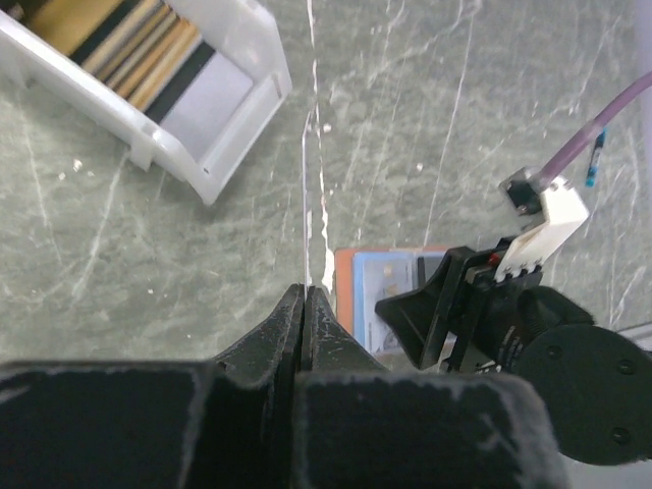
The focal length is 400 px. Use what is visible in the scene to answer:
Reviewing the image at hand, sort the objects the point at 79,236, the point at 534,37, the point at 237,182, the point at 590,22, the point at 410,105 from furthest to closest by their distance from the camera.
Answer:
the point at 590,22, the point at 534,37, the point at 410,105, the point at 237,182, the point at 79,236

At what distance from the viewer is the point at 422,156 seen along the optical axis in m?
0.42

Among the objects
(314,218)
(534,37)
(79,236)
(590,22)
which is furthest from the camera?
(590,22)

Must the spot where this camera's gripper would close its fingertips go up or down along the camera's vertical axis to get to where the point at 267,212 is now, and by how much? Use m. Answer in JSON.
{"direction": "up", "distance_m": 0.048}

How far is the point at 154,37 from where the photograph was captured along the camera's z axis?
281 mm

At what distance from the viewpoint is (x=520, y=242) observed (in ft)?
0.84

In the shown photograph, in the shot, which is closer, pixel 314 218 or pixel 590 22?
pixel 314 218

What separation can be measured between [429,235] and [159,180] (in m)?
0.27

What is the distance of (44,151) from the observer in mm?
268

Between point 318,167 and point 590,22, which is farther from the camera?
point 590,22

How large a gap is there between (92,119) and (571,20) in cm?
63.7

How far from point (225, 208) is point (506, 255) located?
0.21 m

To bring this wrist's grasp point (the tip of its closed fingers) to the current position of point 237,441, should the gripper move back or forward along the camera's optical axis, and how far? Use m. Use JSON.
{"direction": "back", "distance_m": 0.100}

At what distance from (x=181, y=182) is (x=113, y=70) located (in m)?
0.09

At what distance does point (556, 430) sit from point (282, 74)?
28.1cm

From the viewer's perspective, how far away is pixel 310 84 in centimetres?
36.6

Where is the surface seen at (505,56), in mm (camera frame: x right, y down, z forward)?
(227, -239, 496)

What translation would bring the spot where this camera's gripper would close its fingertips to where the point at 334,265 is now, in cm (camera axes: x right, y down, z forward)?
(0.7, -0.2, 21.7)

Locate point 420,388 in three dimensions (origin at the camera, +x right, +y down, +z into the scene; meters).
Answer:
(0.008, 0.012, 0.033)

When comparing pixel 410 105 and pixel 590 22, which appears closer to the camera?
pixel 410 105

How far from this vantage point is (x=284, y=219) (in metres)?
0.35

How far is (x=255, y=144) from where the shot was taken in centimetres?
33.8

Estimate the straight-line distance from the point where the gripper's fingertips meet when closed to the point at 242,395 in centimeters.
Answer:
10.8

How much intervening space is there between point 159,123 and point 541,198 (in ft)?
0.87

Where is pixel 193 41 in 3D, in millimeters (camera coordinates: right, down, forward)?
(-98, -153, 295)

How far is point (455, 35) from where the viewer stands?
0.46 meters

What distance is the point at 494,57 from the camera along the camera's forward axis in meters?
0.49
